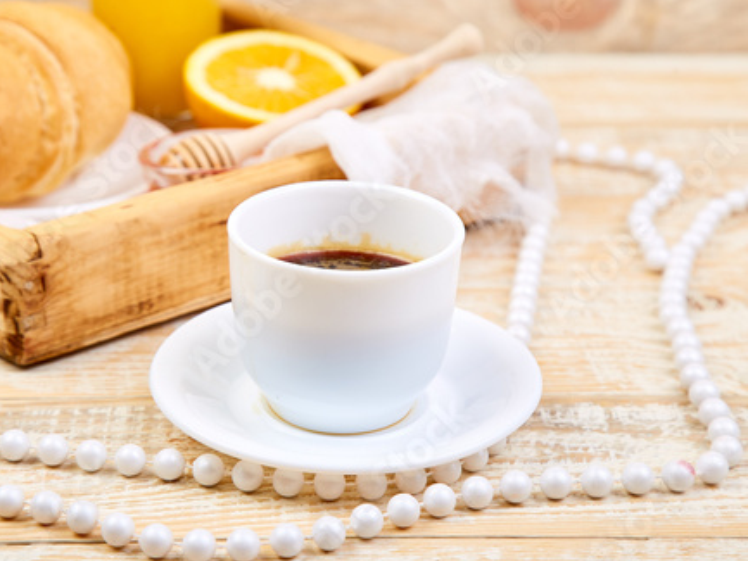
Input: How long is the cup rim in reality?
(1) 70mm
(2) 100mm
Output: 1
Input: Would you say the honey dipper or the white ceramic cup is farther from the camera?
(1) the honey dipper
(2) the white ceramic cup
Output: 1
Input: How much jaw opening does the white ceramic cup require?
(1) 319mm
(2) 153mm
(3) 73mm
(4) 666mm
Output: 3
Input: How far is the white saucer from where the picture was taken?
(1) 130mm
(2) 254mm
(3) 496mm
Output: 3
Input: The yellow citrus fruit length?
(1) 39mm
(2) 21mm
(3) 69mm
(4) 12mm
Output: 3
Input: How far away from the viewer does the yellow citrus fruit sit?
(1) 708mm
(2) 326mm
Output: 1
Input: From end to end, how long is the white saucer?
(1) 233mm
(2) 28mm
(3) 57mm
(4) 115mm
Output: 4
